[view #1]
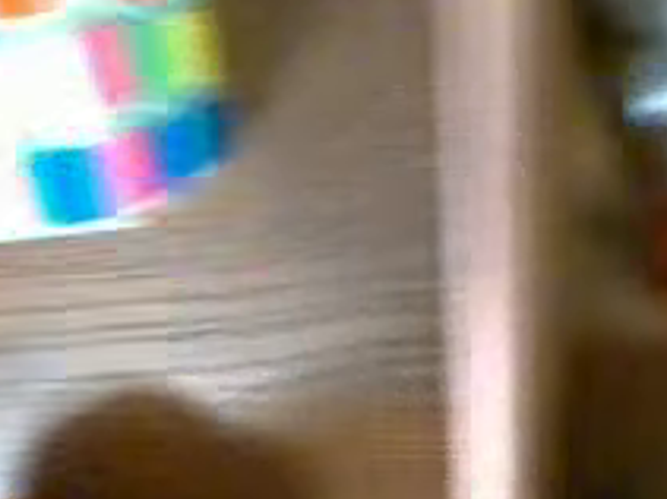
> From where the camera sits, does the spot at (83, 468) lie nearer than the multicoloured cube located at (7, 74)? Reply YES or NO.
NO
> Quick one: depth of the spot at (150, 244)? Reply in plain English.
Maybe 10.1 inches.
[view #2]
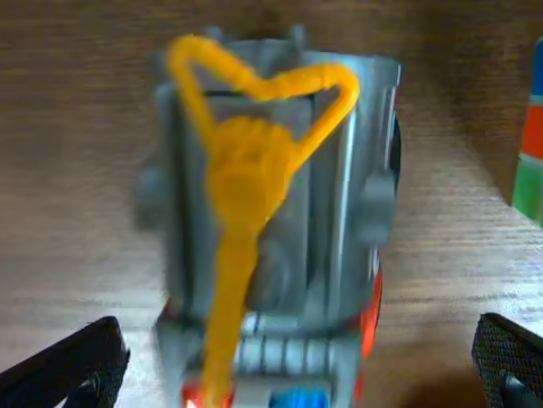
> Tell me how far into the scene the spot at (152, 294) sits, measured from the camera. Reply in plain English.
Its depth is about 6.0 inches.
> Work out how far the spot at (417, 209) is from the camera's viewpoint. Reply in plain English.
Looks like 4.9 inches.
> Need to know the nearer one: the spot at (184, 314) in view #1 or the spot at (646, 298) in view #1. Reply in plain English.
The spot at (646, 298) in view #1 sits closer.
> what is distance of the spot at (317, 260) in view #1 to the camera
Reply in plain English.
I'd say 9.6 inches.
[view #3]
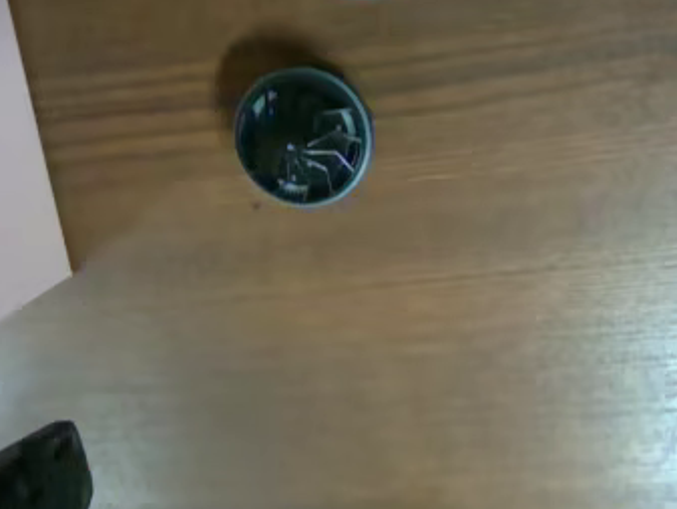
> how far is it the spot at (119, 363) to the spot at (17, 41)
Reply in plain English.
It's about 5.8 inches.
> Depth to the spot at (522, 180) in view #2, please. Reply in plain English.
Looks like 4.4 inches.
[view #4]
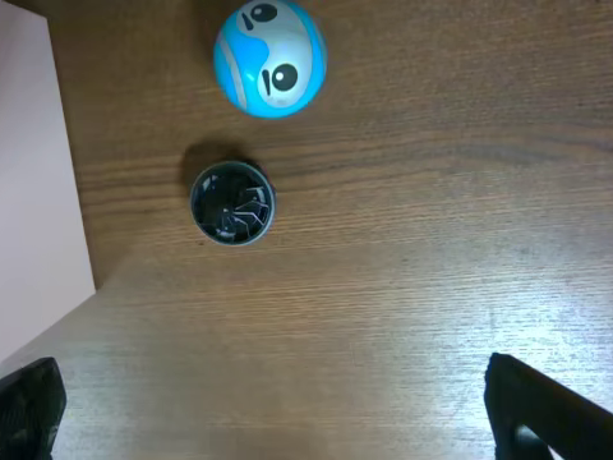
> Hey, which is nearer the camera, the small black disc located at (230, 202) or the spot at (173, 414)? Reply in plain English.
Going with the small black disc located at (230, 202).
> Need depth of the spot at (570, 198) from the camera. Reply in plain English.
Its depth is about 10.6 inches.
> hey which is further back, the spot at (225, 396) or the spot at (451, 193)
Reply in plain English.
The spot at (225, 396), by depth.
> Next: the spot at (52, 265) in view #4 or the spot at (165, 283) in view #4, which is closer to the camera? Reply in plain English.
The spot at (52, 265) in view #4, it seems.
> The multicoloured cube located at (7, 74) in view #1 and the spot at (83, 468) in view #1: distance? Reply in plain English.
Estimated: 5.3 inches.
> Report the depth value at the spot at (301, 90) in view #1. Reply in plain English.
It's 9.1 inches away.
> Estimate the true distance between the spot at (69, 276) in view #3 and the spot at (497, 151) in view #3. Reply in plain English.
They're about 7.7 inches apart.
